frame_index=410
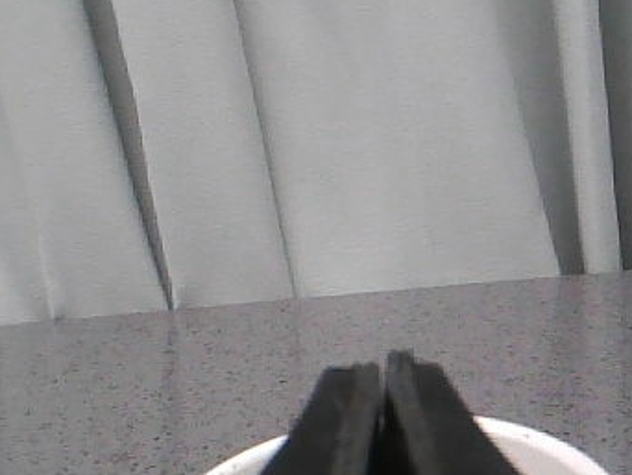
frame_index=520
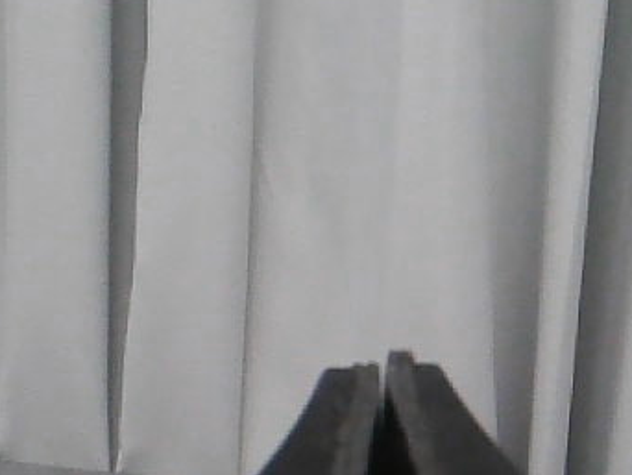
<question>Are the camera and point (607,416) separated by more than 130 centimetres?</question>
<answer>no</answer>
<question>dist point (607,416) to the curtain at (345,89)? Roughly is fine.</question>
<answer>around 31 centimetres</answer>
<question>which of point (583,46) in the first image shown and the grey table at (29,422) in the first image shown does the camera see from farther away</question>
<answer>point (583,46) in the first image shown</answer>
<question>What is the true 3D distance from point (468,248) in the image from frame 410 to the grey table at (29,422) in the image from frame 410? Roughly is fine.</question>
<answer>around 31 centimetres</answer>
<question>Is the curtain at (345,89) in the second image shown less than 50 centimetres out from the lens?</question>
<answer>no</answer>
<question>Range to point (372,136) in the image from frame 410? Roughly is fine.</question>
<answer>around 63 centimetres</answer>
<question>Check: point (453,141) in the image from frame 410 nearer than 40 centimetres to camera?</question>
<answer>no</answer>
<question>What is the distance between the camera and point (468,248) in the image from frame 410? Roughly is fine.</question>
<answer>around 63 centimetres</answer>
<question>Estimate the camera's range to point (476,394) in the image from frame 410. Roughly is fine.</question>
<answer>around 45 centimetres</answer>
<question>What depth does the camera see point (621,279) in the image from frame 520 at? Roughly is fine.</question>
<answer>around 66 centimetres</answer>
